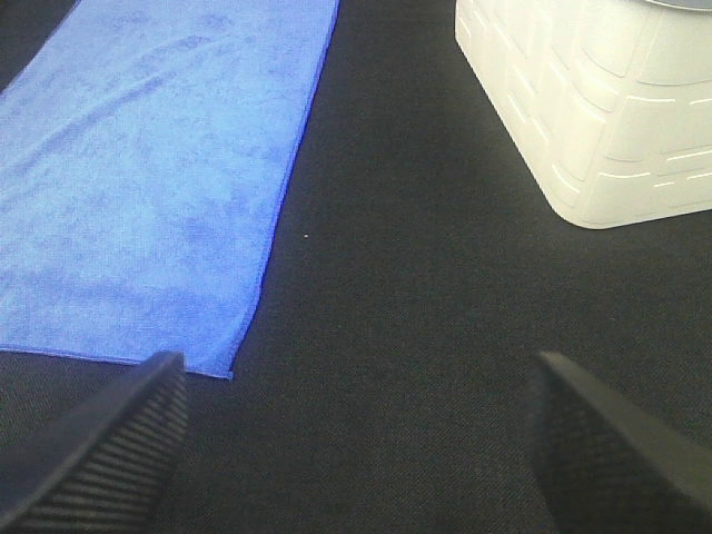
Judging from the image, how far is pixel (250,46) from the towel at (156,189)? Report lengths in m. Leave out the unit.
0.223
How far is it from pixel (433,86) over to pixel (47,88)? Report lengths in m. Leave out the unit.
0.404
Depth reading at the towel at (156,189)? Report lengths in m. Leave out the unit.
0.498
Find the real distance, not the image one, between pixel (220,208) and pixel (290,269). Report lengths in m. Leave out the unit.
0.093
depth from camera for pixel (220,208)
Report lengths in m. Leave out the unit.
0.480
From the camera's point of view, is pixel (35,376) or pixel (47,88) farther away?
pixel (47,88)
